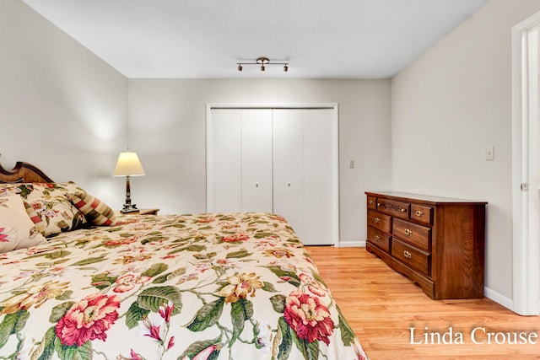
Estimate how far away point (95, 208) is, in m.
1.961
